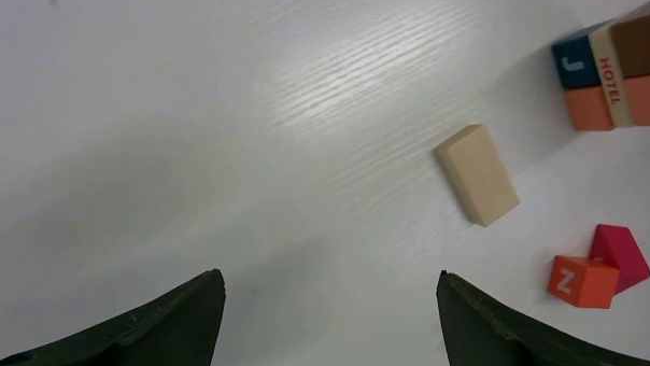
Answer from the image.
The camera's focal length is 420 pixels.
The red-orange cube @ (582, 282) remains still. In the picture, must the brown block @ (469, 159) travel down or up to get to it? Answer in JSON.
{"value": "down"}
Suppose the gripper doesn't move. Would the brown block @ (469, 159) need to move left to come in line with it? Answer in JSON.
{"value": true}
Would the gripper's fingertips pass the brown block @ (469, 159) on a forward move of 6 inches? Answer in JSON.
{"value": true}
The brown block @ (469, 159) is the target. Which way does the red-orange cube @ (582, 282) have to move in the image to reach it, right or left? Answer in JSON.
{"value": "left"}
